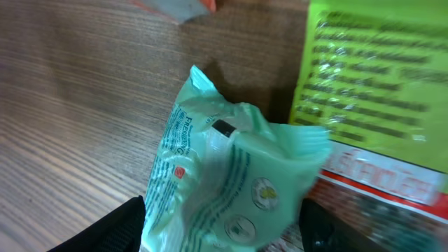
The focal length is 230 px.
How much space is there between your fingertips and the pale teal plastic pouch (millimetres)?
The fingertips are 22 mm from the pale teal plastic pouch.

